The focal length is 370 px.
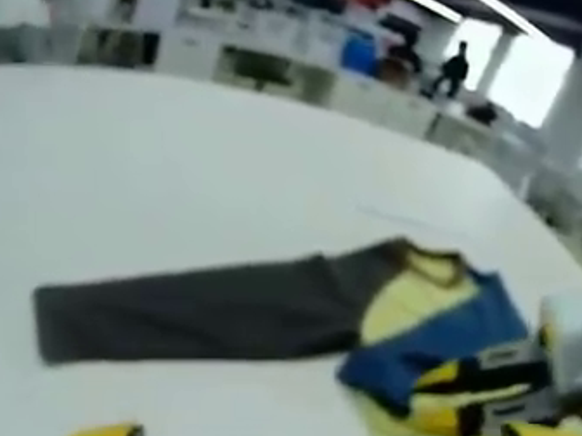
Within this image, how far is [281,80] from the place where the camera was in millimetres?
3222

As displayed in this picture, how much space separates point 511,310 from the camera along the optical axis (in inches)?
18.39

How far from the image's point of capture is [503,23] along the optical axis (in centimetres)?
517.7

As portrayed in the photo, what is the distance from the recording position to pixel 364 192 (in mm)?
677

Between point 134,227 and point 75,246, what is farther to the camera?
point 134,227

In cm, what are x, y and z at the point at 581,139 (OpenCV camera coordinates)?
(333.4, -108.7, 327.6)

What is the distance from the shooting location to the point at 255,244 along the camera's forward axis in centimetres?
44.7

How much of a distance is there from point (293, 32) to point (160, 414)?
95.75 inches

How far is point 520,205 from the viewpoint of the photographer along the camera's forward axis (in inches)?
41.19

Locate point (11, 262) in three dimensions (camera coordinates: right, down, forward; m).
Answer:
(-0.295, 0.032, 0.303)

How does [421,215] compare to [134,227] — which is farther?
[421,215]

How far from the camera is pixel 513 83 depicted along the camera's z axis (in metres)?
5.07

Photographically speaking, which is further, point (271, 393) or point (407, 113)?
point (407, 113)

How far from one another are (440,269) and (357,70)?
7.465ft

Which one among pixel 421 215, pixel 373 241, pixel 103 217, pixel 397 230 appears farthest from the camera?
pixel 421 215

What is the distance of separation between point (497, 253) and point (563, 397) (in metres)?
0.54

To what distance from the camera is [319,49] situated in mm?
2374

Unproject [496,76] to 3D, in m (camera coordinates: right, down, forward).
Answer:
(3.516, -2.648, 5.471)

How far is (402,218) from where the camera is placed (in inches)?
25.02

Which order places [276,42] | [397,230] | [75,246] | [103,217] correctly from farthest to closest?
[276,42], [397,230], [103,217], [75,246]

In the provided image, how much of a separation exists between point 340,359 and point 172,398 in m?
0.16

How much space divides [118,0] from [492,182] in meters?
2.44

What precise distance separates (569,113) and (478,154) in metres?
2.66
